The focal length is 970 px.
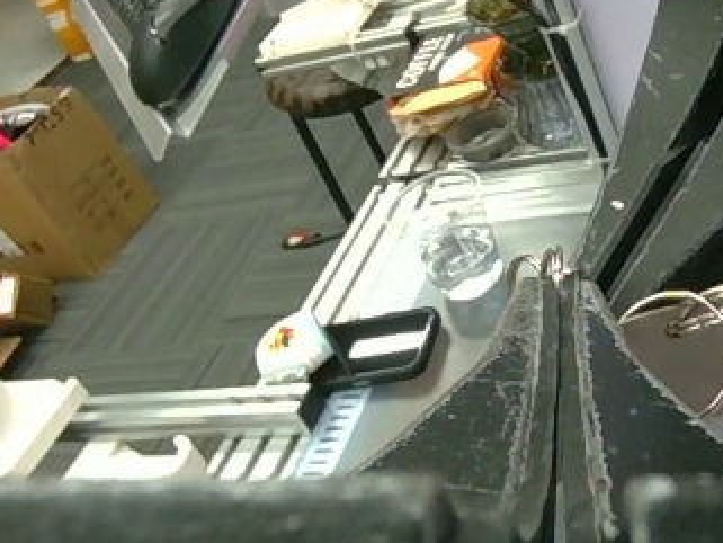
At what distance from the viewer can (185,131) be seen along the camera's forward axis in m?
0.609

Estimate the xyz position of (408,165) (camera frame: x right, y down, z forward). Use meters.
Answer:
(0.057, -0.120, 1.108)

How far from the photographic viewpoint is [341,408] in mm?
841

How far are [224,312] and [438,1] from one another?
136.7 cm

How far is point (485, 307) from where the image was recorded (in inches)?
33.72

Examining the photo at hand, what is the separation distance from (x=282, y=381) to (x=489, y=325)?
7.23 inches

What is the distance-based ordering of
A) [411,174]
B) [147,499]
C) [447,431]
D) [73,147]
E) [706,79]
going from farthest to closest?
[73,147]
[411,174]
[706,79]
[447,431]
[147,499]

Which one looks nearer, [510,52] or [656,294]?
[656,294]

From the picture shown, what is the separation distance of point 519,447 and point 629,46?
0.798 m

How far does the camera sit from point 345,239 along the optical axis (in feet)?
3.421

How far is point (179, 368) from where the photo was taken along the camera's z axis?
2505 millimetres

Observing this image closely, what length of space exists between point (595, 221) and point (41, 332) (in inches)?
113.60

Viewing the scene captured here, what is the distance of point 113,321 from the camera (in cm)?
282.0

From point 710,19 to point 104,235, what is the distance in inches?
118.65

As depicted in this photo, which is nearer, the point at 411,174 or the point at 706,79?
the point at 706,79

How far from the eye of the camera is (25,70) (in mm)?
4486

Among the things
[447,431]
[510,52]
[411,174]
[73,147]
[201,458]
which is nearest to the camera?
[447,431]

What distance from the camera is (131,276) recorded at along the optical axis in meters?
2.978

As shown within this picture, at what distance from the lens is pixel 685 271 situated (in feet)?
0.598

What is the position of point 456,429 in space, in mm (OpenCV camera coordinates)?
(9, 14, 90)

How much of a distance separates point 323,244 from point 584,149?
171.0 centimetres

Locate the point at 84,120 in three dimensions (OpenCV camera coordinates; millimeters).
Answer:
(-788, -451, 3055)
